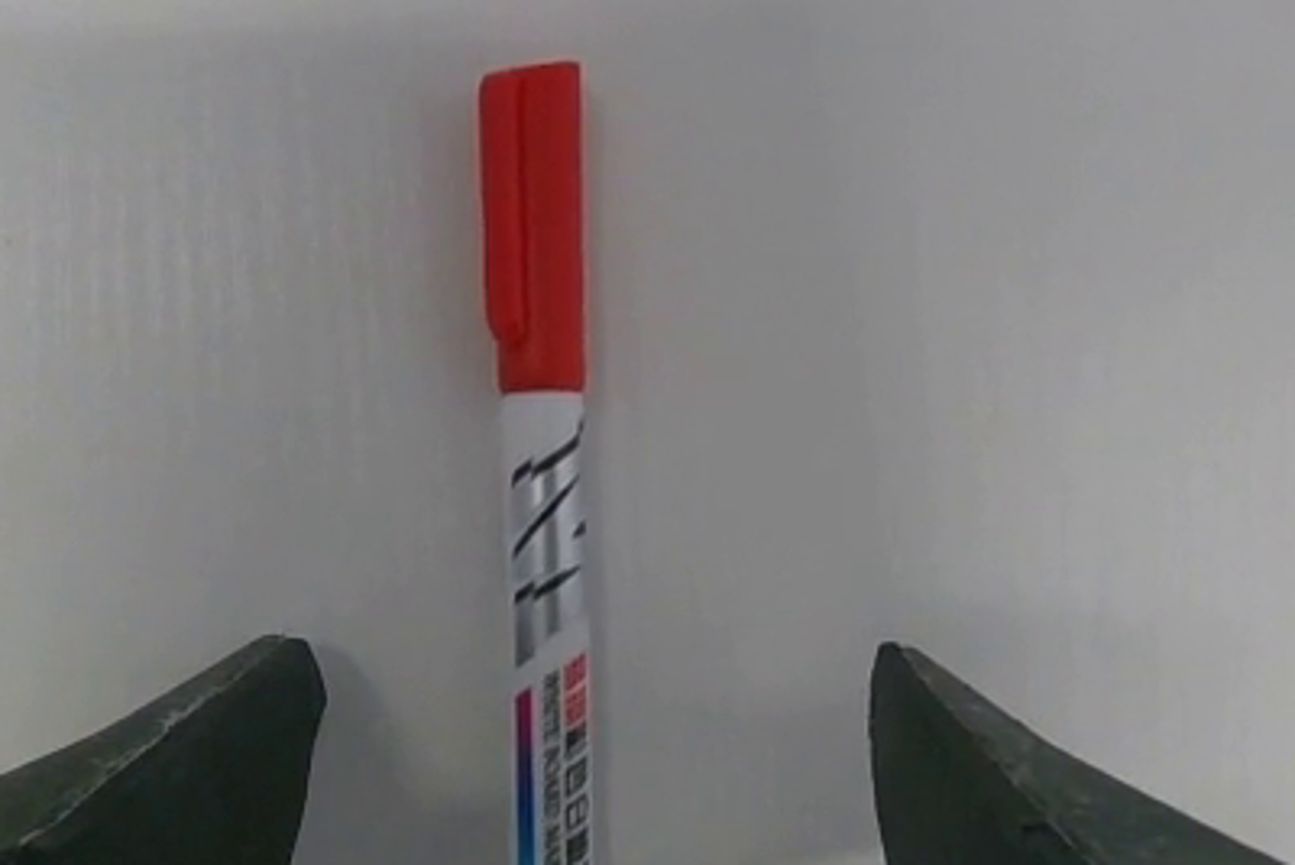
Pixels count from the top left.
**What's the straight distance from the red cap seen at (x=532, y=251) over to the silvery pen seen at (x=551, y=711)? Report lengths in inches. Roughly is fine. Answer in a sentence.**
The silvery pen seen at (x=551, y=711) lies at a distance from the red cap seen at (x=532, y=251) of about 2 in.

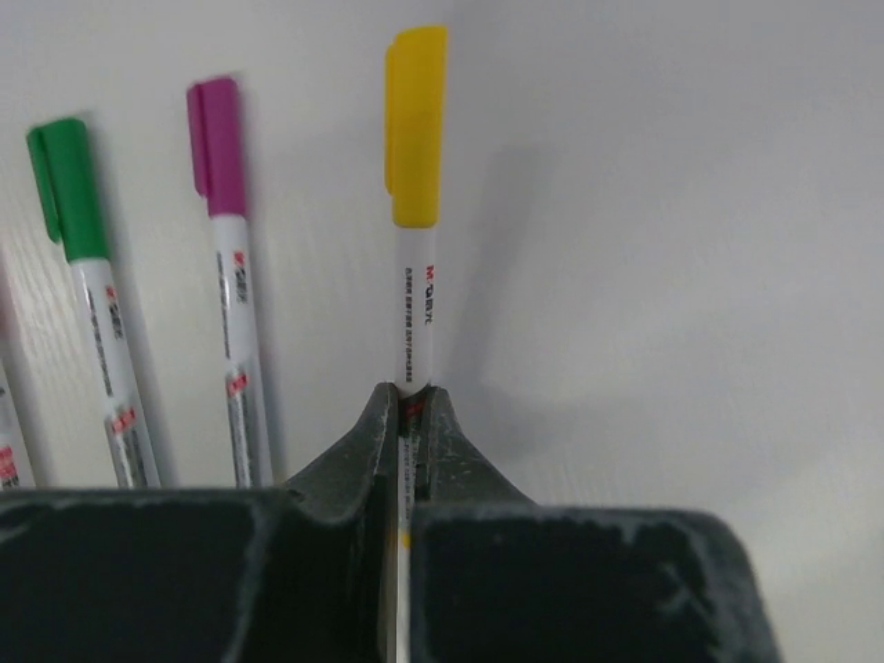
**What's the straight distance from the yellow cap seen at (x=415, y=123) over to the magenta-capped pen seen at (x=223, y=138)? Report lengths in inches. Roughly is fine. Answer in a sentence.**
The magenta-capped pen seen at (x=223, y=138) lies at a distance from the yellow cap seen at (x=415, y=123) of about 3 in.

